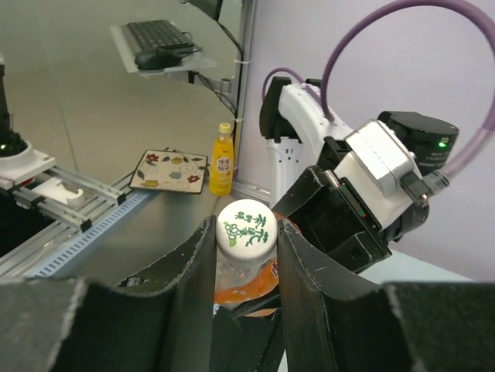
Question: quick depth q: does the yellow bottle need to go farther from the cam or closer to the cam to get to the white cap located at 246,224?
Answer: closer

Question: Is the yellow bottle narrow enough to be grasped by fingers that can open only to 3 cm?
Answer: no

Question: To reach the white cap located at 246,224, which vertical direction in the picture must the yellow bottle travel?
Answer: down

